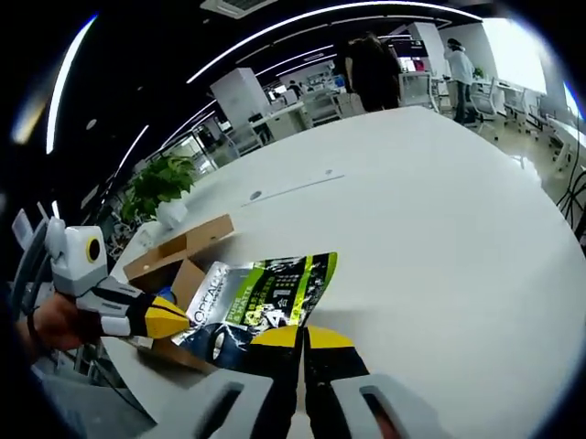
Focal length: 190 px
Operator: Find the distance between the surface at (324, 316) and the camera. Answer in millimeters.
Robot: approx. 209 mm
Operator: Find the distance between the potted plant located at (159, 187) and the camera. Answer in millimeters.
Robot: approx. 580 mm
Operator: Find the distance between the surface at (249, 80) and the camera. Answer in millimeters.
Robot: approx. 4092 mm
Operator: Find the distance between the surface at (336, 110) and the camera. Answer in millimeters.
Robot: approx. 2467 mm
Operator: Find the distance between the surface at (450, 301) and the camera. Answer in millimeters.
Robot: approx. 152 mm
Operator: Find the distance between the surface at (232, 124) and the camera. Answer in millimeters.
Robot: approx. 4728 mm
